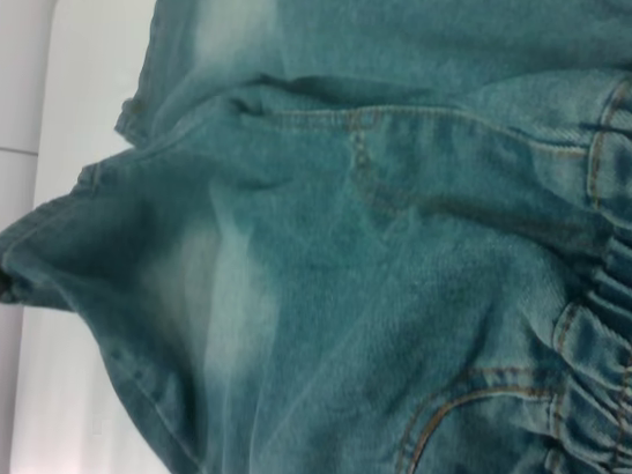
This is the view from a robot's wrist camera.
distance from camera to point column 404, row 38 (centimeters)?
28.7 centimeters
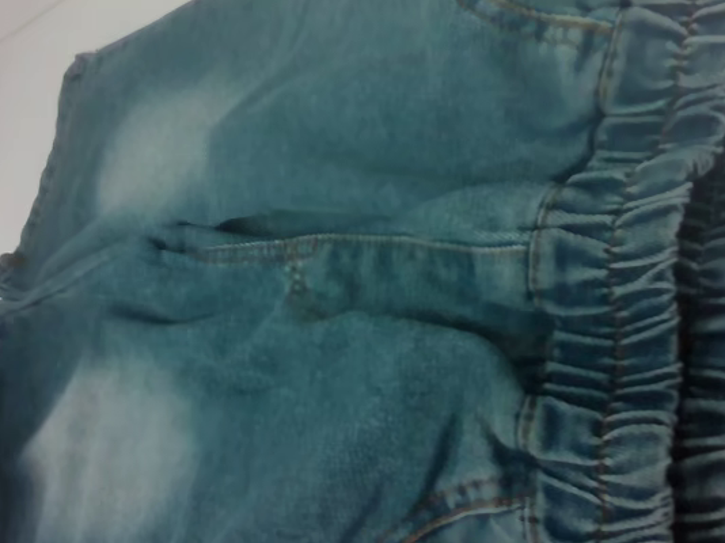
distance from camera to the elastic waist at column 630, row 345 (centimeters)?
23.4 centimeters
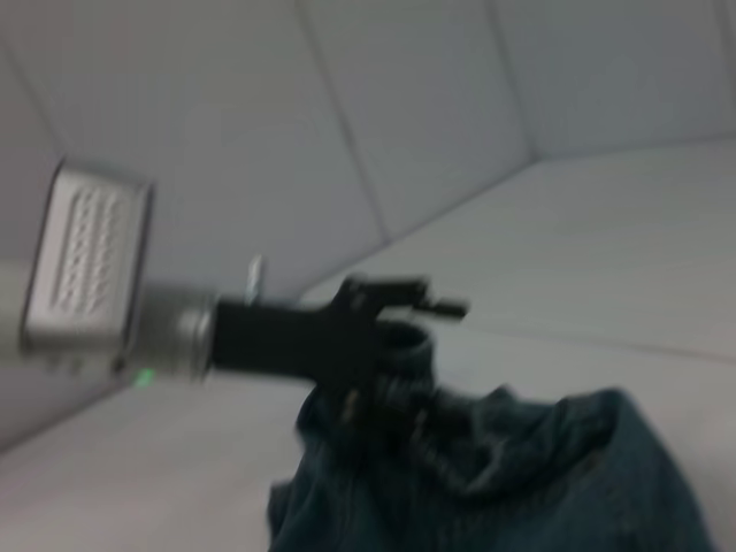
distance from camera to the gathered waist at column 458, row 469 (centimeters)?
42.8 centimeters
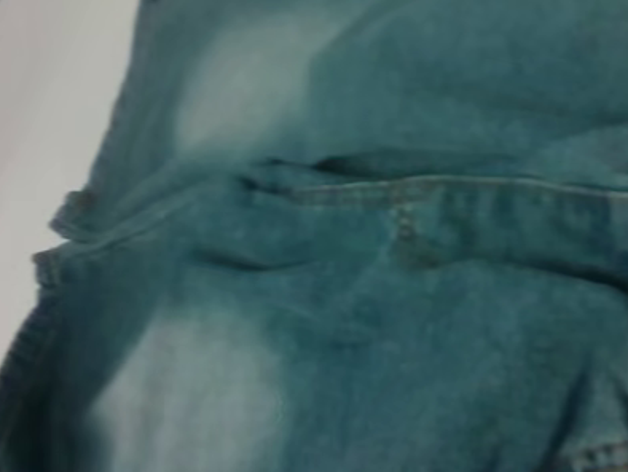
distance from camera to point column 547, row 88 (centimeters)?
33.2 centimeters
